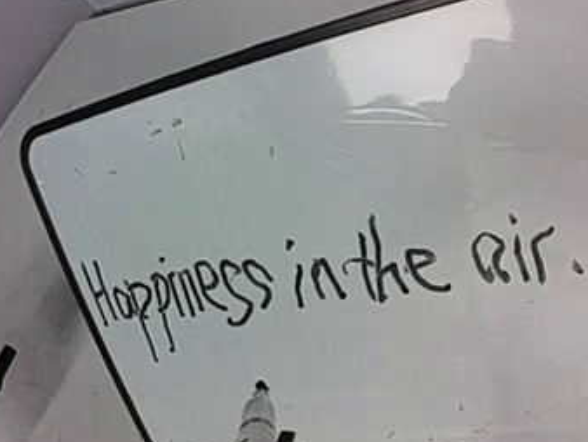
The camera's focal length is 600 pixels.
Okay, the spot at pixel <268, 334> versus the board @ <481, 105>: which one's closer to the camera? board @ <481, 105>
What distance separates the spot at pixel <354, 119> from the camera in centimetres? Number only. 21.5
The board @ <481, 105> and the spot at pixel <354, 119>: distance in centimetres? Number only. 4.6
Which of the two, the spot at pixel <93, 388> or the spot at pixel <152, 232>, is further from the camera? spot at pixel <93, 388>
What margin of depth does the spot at pixel <72, 160> have over the spot at pixel <416, 166> in centimetres? Number only. 5.9
depth of the spot at pixel <517, 350>
(Unit: centimetres) Number only. 22.3
Based on this photo, what's the distance between the spot at pixel <93, 388> and the spot at pixel <268, 334> in centimetres? Number only. 23.1
